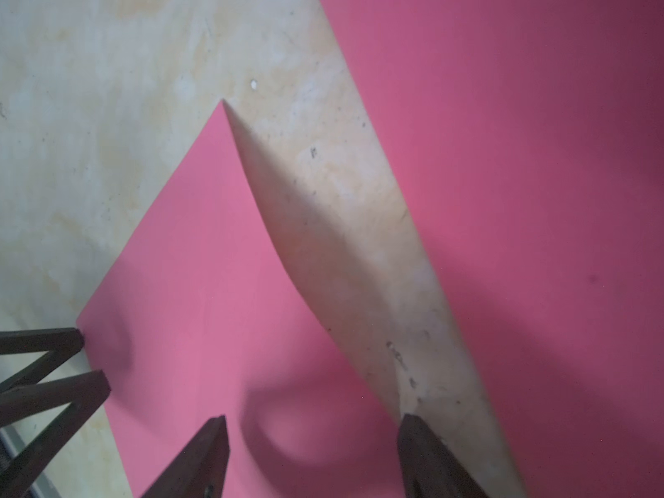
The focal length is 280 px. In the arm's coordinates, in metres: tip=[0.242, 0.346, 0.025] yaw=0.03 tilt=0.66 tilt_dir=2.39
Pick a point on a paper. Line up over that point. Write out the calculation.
Paper: pixel (203, 280)
Going straight down, the gripper lands at: (333, 405)
Error right in the picture ≈ -0.067 m
Error up in the picture ≈ 0.042 m
Picture right, in the arm's axes = (cos(yaw), sin(yaw)) = (cos(0.03), sin(0.03)) = (1.000, 0.030)
Picture up, in the arm's axes = (-sin(yaw), cos(yaw)) = (-0.030, 1.000)
Move = error right × picture right + error up × picture up = -0.067 × (1.000, 0.030) + 0.042 × (-0.030, 1.000) = (-0.068, 0.040) m
Target = tip + move = (0.242, 0.346) + (-0.068, 0.040) = (0.174, 0.386) m
Distance to move = √((-0.068)² + 0.040²) = 0.079 m
Lined up before the move (within 0.02 m)? 0.079 ≥ 0.02, so no
